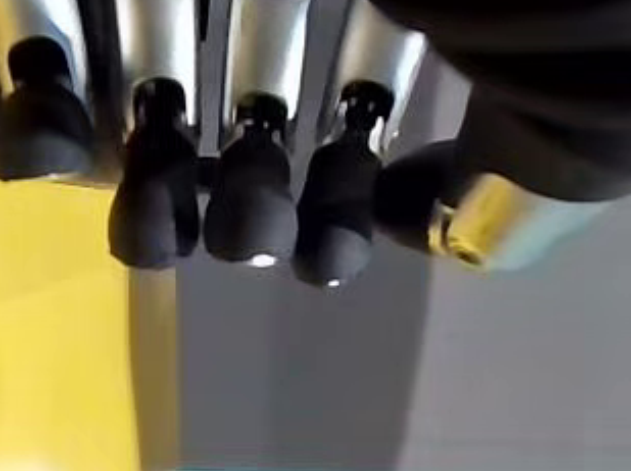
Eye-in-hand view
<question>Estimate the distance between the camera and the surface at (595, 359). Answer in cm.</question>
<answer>76.6</answer>
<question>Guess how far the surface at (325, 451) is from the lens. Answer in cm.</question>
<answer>72.7</answer>
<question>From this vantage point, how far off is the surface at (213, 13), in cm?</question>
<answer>12.8</answer>
